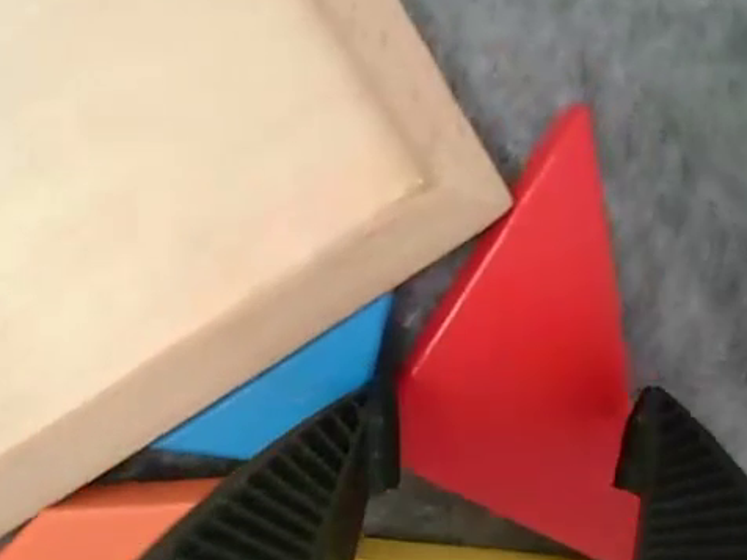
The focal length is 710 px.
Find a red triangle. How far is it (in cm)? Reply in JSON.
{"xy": [513, 378], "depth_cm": 12.8}
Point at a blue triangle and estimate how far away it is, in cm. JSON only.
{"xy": [333, 363], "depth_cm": 12.0}
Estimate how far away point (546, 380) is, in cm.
13.0
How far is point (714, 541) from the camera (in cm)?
9.0
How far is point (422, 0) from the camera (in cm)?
11.6
